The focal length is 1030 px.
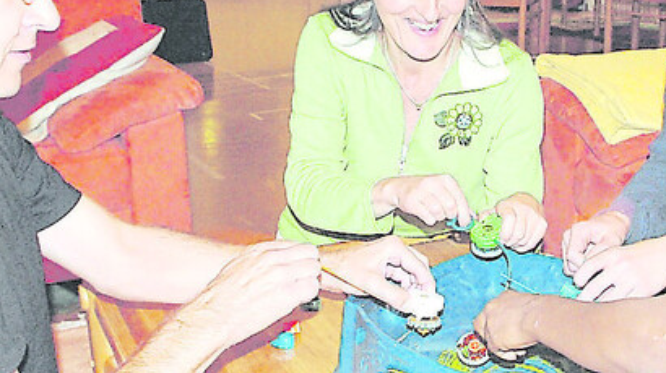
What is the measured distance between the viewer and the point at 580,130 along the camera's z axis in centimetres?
309

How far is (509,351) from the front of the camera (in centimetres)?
136

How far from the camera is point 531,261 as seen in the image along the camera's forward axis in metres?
1.64

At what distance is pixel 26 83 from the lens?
352 cm

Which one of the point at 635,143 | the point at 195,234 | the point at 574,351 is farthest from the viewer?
the point at 635,143

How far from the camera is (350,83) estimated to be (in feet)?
6.86

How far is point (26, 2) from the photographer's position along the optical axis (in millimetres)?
1362

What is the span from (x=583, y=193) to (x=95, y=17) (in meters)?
2.02

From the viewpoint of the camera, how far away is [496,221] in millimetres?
1663

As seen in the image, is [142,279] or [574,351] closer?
[574,351]

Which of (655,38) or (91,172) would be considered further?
(655,38)

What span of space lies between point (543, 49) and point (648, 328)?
6312 mm

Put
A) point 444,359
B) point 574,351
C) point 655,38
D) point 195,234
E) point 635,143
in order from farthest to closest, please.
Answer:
point 655,38, point 635,143, point 195,234, point 444,359, point 574,351

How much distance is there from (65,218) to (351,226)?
0.54 m

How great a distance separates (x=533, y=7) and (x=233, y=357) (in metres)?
5.87

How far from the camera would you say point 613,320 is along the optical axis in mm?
1161

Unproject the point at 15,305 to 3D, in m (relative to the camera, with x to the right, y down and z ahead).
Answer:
(-0.41, 0.16, 1.41)

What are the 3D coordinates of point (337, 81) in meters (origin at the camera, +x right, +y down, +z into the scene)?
(0.01, -0.21, 2.09)

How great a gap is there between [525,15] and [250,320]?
5433mm

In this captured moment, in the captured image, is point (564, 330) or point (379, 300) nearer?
point (564, 330)

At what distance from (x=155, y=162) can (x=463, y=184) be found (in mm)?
1570

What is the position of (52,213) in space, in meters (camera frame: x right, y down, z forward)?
(-0.43, 0.04, 1.68)

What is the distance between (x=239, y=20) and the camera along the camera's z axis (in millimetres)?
9032
